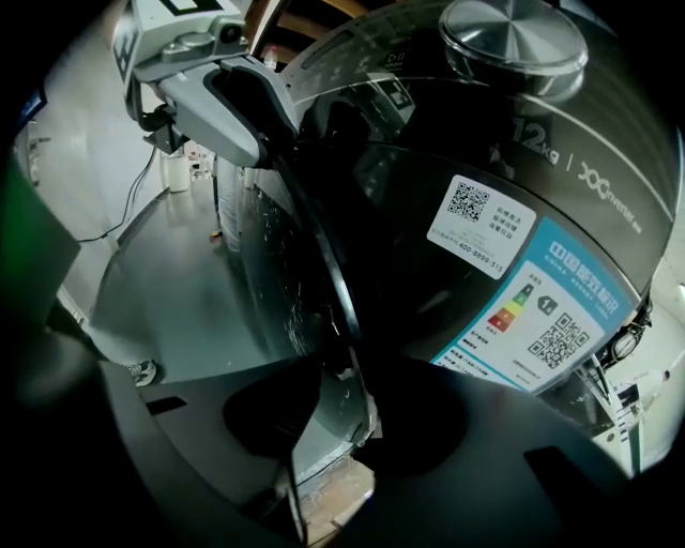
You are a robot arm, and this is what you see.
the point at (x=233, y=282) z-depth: 0.891 metres
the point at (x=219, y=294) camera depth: 0.833 metres
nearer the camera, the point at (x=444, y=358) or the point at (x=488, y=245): the point at (x=488, y=245)
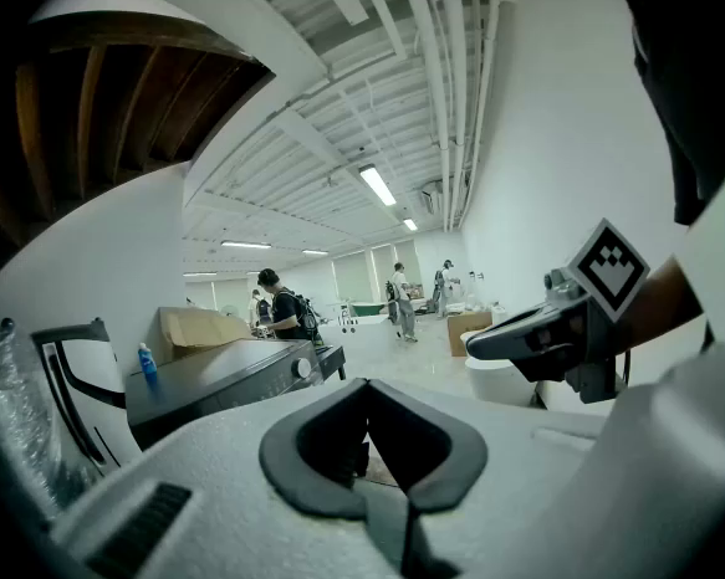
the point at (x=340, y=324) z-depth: 3.807 metres
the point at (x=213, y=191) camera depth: 2.044 metres
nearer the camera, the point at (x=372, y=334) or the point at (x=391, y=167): the point at (x=391, y=167)
